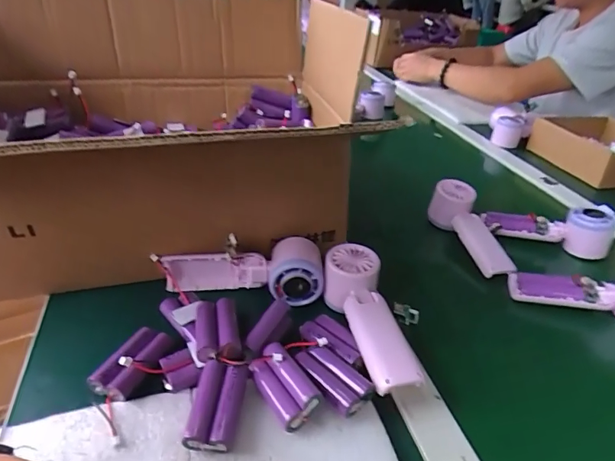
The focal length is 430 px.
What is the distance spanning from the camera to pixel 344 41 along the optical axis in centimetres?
78.1

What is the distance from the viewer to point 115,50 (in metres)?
0.554

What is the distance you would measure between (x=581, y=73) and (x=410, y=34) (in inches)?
32.82

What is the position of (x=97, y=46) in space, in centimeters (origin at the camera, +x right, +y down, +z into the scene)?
(-25.7, -22.5, 54.0)

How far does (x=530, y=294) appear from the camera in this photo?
0.478 metres

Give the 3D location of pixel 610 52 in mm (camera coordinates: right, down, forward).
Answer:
(744, -437, 1031)

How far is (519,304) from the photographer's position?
49.0 cm

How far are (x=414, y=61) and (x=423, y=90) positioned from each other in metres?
0.180

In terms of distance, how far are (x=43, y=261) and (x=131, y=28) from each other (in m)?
0.308

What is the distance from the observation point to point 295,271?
0.433 m

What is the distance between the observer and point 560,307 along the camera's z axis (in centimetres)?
47.3

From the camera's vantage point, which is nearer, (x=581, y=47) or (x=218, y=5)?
(x=218, y=5)

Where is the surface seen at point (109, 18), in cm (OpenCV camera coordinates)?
(-23.8, -25.5, 53.0)

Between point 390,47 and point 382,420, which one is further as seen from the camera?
point 390,47

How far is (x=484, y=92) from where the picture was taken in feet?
3.913

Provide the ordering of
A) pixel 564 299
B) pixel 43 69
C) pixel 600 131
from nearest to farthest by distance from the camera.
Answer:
pixel 564 299, pixel 43 69, pixel 600 131

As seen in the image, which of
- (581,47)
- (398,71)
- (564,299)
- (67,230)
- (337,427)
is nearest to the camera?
(337,427)

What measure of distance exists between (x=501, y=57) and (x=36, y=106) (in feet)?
4.826

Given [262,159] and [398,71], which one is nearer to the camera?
[262,159]

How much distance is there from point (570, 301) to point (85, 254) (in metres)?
0.509

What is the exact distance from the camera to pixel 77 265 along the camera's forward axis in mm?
431

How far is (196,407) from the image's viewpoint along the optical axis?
1.097 ft

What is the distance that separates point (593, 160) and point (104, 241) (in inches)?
39.07
